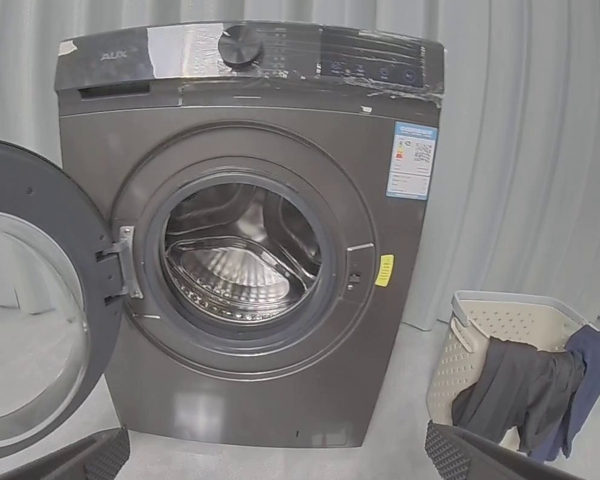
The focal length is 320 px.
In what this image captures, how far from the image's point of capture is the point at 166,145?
1.452 feet

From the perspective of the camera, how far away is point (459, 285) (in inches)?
47.02

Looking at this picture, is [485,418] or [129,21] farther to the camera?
[129,21]

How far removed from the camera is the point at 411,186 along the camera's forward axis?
18.62 inches

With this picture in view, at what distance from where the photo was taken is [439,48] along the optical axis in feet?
1.36

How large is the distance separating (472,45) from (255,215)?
895 mm

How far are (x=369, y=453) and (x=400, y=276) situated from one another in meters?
0.48

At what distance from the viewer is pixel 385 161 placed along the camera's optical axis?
45.9 cm

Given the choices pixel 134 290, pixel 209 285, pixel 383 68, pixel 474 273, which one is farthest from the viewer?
pixel 474 273

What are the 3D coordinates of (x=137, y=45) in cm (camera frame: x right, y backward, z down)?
(-22.6, -38.5, -28.6)

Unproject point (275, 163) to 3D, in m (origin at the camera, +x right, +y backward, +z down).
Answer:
(-0.036, -0.463, -0.114)

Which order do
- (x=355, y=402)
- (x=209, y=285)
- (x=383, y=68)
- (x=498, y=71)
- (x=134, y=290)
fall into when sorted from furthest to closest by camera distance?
1. (x=498, y=71)
2. (x=209, y=285)
3. (x=355, y=402)
4. (x=134, y=290)
5. (x=383, y=68)

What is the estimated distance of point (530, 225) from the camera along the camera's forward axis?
1103 mm

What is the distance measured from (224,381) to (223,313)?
148mm

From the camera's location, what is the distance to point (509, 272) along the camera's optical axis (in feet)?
3.87

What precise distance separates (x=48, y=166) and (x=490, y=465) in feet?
1.61

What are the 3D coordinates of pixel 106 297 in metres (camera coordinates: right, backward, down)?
(-0.313, -0.450, 0.090)

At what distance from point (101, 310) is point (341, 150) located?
44.2 centimetres

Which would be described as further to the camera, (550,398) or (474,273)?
(474,273)

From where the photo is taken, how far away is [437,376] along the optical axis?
0.78 meters

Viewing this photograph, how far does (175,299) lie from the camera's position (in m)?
0.56

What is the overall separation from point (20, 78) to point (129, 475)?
1246mm

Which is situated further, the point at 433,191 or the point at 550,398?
the point at 433,191
